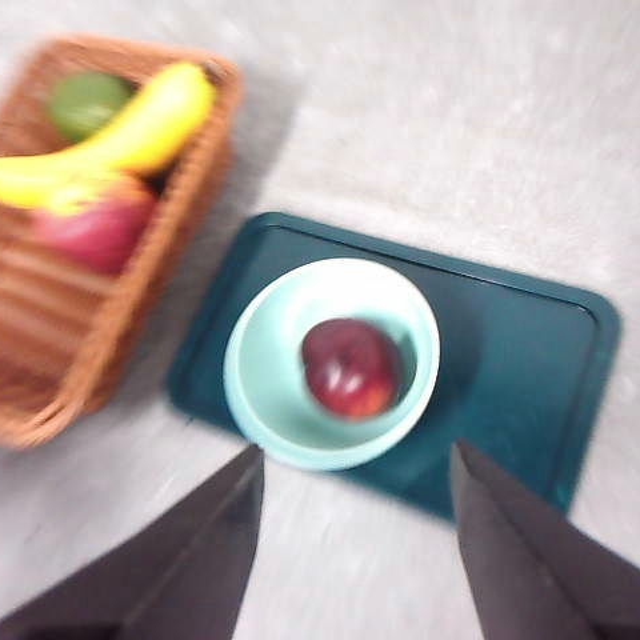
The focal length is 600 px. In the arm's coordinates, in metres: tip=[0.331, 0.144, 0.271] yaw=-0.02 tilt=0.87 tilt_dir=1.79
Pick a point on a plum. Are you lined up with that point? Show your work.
Plum: at (351, 367)
Spot straight below the gripper: (469, 562)
Gap right in the picture ≈ -0.050 m
Gap up in the picture ≈ 0.095 m
Picture right, in the arm's axes = (cos(yaw), sin(yaw)) = (cos(-0.02), sin(-0.02)) = (1.000, -0.020)
Picture up, in the arm's axes = (-sin(yaw), cos(yaw)) = (0.020, 1.000)
Move = gap right × picture right + gap up × picture up = -0.050 × (1.000, -0.020) + 0.095 × (0.020, 1.000) = (-0.048, 0.096) m
New position = tip + move = (0.331, 0.144) + (-0.048, 0.096) = (0.283, 0.240) m
Distance to move = √((-0.048)² + 0.096²) = 0.107 m
Lined up (within 0.02 m)? 0.107 ≥ 0.02, so no
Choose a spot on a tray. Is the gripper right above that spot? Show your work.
Tray: at (531, 387)
Spot straight below the gripper: (469, 562)
Gap right in the picture ≈ 0.046 m
Gap up in the picture ≈ 0.096 m
Picture right, in the arm's axes = (cos(yaw), sin(yaw)) = (cos(-0.02), sin(-0.02)) = (1.000, -0.020)
Picture up, in the arm's axes = (-sin(yaw), cos(yaw)) = (0.020, 1.000)
Move = gap right × picture right + gap up × picture up = 0.046 × (1.000, -0.020) + 0.096 × (0.020, 1.000) = (0.048, 0.095) m
New position = tip + move = (0.331, 0.144) + (0.048, 0.095) = (0.379, 0.239) m
Distance to move = √(0.048² + 0.095²) = 0.106 m
Lined up (within 0.02 m)? 0.106 ≥ 0.02, so no
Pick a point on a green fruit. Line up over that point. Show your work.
Green fruit: at (88, 100)
Spot straight below the gripper: (469, 562)
Gap right in the picture ≈ -0.241 m
Gap up in the picture ≈ 0.309 m
Picture right, in the arm's axes = (cos(yaw), sin(yaw)) = (cos(-0.02), sin(-0.02)) = (1.000, -0.020)
Picture up, in the arm's axes = (-sin(yaw), cos(yaw)) = (0.020, 1.000)
Move = gap right × picture right + gap up × picture up = -0.241 × (1.000, -0.020) + 0.309 × (0.020, 1.000) = (-0.235, 0.314) m
New position = tip + move = (0.331, 0.144) + (-0.235, 0.314) = (0.096, 0.458) m
Distance to move = √((-0.235)² + 0.314²) = 0.392 m
Lined up before the move (within 0.02 m)? 0.392 ≥ 0.02, so no
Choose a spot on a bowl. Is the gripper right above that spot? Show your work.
Bowl: at (267, 387)
Spot straight below the gripper: (469, 562)
Gap right in the picture ≈ -0.108 m
Gap up in the picture ≈ 0.096 m
Picture right, in the arm's axes = (cos(yaw), sin(yaw)) = (cos(-0.02), sin(-0.02)) = (1.000, -0.020)
Picture up, in the arm's axes = (-sin(yaw), cos(yaw)) = (0.020, 1.000)
Move = gap right × picture right + gap up × picture up = -0.108 × (1.000, -0.020) + 0.096 × (0.020, 1.000) = (-0.106, 0.098) m
New position = tip + move = (0.331, 0.144) + (-0.106, 0.098) = (0.225, 0.242) m
Distance to move = √((-0.106)² + 0.098²) = 0.144 m
Lined up (within 0.02 m)? 0.144 ≥ 0.02, so no
